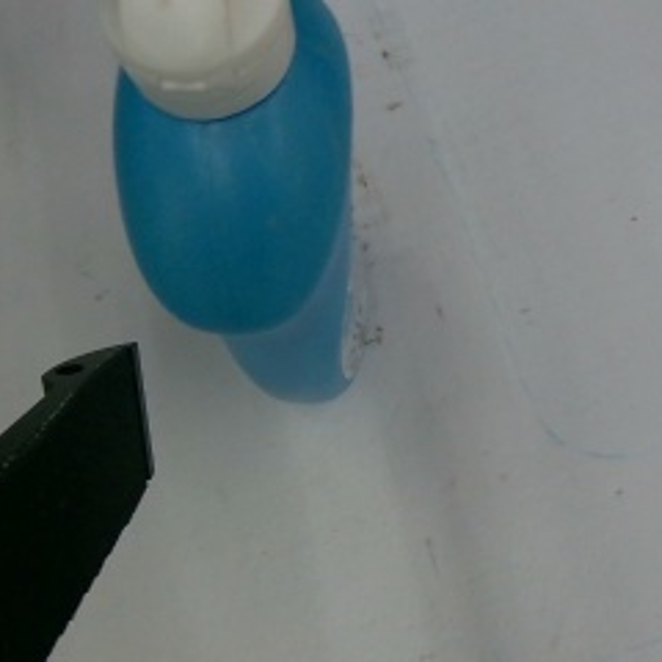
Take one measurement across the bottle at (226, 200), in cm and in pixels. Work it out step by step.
True size ≈ 4.8 cm
Endpoints: (121, 204), (350, 196)
Apparent size = √((350 − 121)² + (204 − 196)²) = 229 px
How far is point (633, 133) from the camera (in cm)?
29.3
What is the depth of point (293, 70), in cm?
11.4
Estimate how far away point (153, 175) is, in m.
0.117
